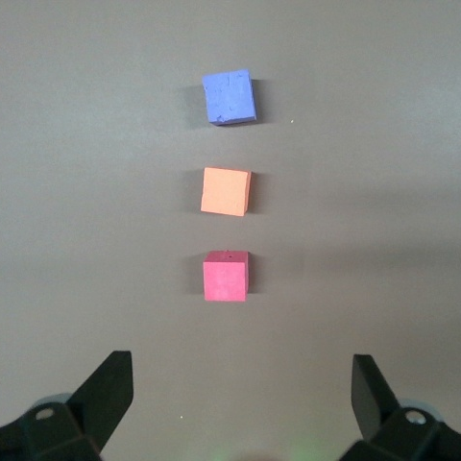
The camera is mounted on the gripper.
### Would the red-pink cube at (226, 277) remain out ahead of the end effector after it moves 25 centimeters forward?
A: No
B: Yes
B

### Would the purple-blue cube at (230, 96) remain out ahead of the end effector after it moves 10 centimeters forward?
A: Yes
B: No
A

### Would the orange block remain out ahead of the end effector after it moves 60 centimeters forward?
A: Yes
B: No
B

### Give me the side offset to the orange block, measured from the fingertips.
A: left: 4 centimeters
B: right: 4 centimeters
A

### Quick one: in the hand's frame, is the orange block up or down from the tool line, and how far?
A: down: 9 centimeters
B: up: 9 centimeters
B

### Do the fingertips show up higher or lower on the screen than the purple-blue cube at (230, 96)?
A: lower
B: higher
A

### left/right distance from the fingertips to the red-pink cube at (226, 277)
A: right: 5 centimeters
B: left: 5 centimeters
B

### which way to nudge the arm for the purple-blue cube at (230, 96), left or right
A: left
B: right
A

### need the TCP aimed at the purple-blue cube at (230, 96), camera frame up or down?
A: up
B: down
A

